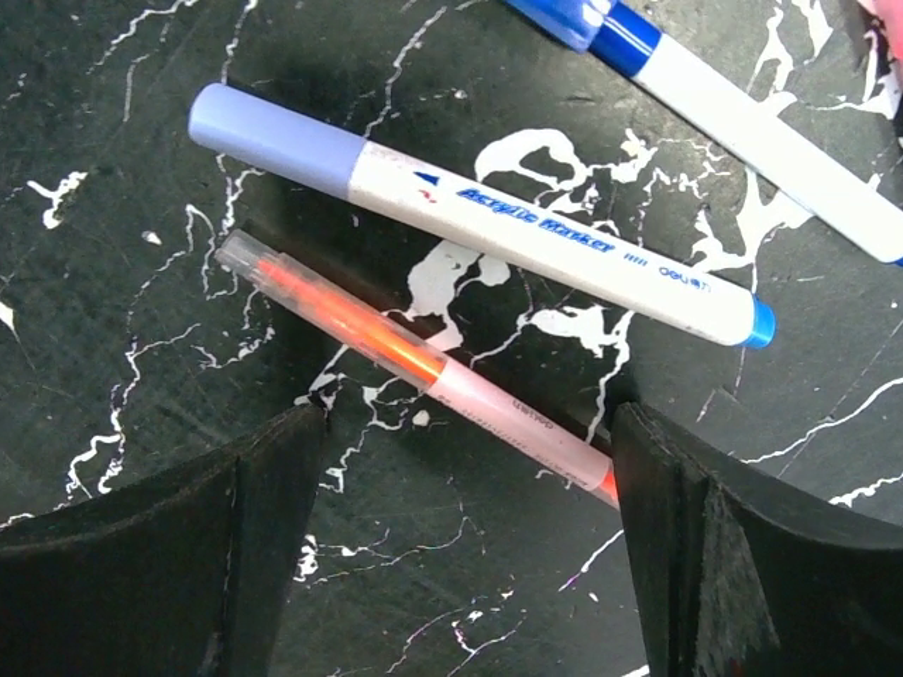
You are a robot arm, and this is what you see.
the white marker at column 536, row 240 offset from the fingertips along pointing direction:
12 millimetres
the orange pen at column 466, row 381 distance (gripper tips):
14 millimetres
